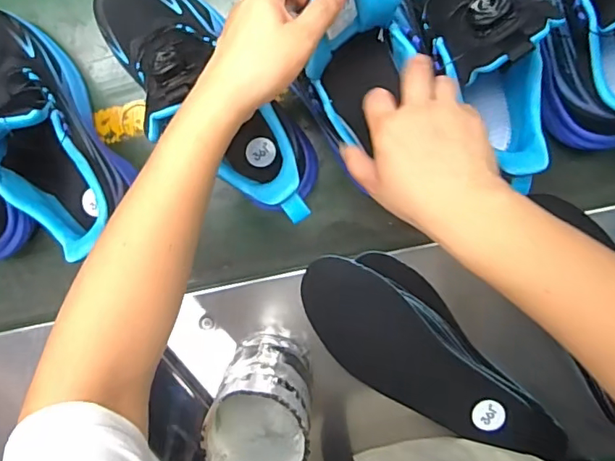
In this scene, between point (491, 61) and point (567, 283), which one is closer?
point (567, 283)

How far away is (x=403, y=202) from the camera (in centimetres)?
32.0

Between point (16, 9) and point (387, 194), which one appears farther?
point (16, 9)

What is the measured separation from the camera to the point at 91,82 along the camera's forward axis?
0.487 m

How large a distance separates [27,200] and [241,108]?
0.230m

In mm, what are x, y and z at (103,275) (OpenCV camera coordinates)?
(-111, 24, 271)

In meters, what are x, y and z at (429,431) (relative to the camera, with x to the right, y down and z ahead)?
(0.110, 0.186, 0.489)

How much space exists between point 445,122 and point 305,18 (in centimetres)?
10.7

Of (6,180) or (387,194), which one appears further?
(6,180)

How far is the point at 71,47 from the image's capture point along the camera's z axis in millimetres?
479

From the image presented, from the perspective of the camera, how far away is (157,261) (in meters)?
0.282

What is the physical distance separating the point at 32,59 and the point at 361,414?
46.3 centimetres

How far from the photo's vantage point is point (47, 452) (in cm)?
24.3

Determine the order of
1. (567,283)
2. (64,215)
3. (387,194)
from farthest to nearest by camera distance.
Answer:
(64,215)
(387,194)
(567,283)

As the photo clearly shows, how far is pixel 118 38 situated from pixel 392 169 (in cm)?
26.6

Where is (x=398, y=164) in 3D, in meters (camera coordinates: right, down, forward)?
(0.054, -0.040, 0.319)

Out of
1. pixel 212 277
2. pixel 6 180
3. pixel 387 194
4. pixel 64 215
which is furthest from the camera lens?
pixel 212 277

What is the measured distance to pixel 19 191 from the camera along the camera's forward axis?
0.410 meters

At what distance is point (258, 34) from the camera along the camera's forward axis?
309 mm

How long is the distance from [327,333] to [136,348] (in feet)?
0.722

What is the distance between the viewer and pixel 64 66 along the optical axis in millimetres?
461

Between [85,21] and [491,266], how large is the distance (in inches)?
16.61

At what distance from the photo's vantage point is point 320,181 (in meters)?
0.501
